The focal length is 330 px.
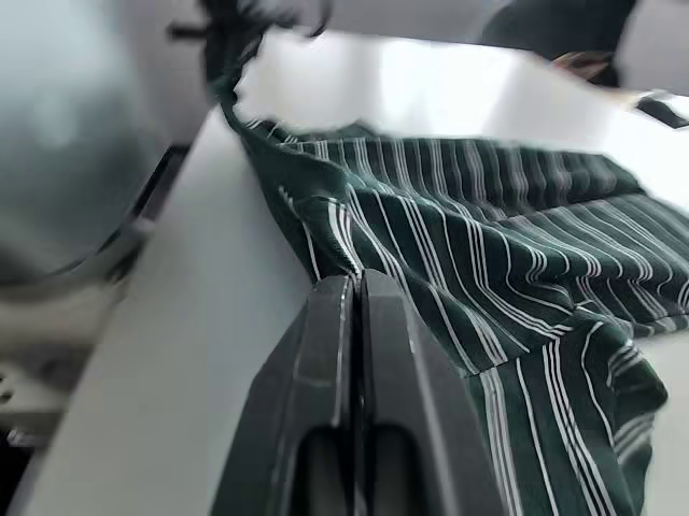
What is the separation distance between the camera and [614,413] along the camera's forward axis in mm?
168

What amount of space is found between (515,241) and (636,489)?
0.149 m

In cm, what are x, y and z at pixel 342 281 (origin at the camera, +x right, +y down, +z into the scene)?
(-0.1, 0.2, 8.6)

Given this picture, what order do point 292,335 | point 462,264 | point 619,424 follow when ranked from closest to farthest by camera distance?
1. point 292,335
2. point 619,424
3. point 462,264

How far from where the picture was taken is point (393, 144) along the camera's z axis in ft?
1.147

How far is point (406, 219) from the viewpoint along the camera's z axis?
0.245m

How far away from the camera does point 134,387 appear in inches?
6.34

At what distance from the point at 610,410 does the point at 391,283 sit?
16.8 cm

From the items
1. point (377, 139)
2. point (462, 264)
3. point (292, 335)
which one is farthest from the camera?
point (377, 139)

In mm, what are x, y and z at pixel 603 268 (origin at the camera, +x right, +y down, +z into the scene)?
(185, -4, 238)

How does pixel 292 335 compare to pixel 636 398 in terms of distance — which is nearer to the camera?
pixel 292 335

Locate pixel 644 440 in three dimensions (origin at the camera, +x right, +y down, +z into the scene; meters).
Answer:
(0.150, 0.085, 0.163)

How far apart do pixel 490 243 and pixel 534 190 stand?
0.483 ft

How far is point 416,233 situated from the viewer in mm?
238

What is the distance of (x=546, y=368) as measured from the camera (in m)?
0.183

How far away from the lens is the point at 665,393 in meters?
0.178

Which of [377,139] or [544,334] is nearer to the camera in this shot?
[544,334]

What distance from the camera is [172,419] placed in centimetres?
15.1

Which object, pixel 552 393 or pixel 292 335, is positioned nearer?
pixel 292 335

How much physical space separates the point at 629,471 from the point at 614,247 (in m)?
0.179

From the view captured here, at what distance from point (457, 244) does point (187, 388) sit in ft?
0.620

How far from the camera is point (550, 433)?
15.9cm

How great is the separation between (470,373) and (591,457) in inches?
2.46
